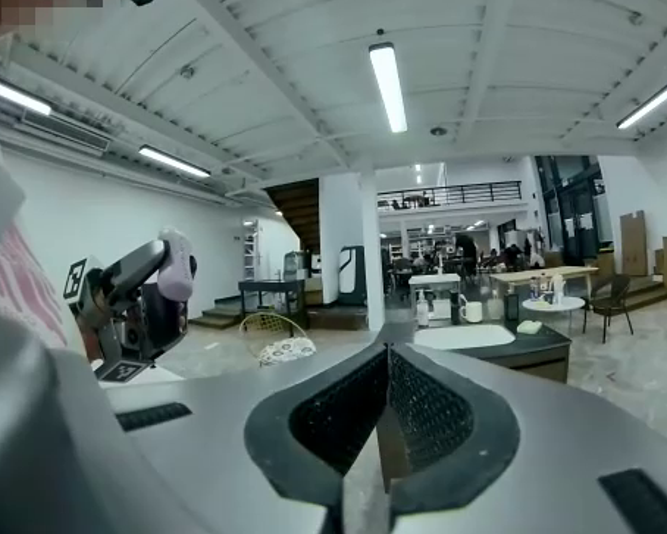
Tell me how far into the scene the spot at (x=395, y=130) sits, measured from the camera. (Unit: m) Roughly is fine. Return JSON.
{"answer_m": 2.11}

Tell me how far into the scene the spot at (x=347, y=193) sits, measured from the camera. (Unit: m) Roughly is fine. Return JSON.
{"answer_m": 4.25}

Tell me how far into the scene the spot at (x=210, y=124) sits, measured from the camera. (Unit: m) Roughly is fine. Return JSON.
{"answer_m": 2.47}

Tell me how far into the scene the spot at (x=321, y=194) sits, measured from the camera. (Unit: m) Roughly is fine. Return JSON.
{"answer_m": 3.82}

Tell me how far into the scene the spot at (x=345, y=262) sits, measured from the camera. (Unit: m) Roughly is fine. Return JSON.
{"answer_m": 4.03}

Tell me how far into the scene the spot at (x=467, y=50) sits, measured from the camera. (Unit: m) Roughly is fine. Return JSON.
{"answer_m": 1.12}

